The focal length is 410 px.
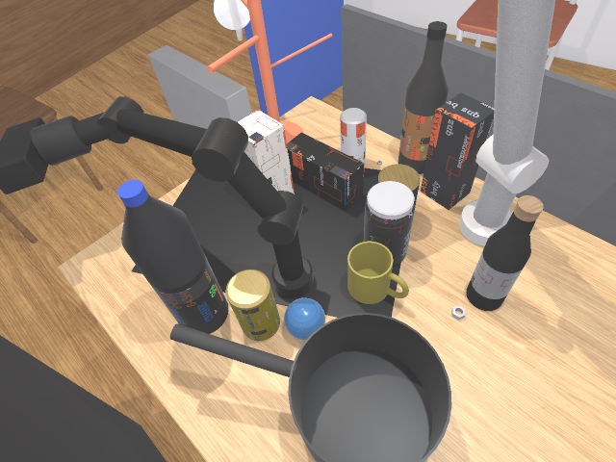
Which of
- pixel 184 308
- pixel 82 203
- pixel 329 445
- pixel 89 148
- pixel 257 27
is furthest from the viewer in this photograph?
pixel 82 203

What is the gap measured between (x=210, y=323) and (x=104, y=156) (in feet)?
6.27

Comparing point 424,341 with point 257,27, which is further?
point 257,27

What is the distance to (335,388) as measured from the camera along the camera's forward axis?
0.62m

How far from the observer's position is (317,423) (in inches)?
23.48

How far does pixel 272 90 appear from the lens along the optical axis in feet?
2.90

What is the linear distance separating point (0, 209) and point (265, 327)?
1.62m

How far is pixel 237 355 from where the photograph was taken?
1.779ft

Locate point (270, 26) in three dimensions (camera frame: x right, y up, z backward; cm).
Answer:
(-16.7, 92.0, -186.7)

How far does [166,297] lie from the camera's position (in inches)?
23.67

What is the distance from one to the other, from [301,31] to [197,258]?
176.0cm

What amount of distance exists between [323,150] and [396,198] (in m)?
0.23

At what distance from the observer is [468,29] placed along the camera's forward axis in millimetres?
1904

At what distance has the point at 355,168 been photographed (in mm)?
790

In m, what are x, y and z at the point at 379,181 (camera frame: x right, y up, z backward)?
(0.128, 0.089, -0.741)

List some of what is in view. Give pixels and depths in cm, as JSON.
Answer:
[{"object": "can", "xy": [353, 133], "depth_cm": 82.7}, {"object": "box", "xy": [325, 171], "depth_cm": 80.0}, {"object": "bottle", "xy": [171, 259], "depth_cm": 53.5}]

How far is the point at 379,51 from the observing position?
1.03 meters

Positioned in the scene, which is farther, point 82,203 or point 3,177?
point 82,203
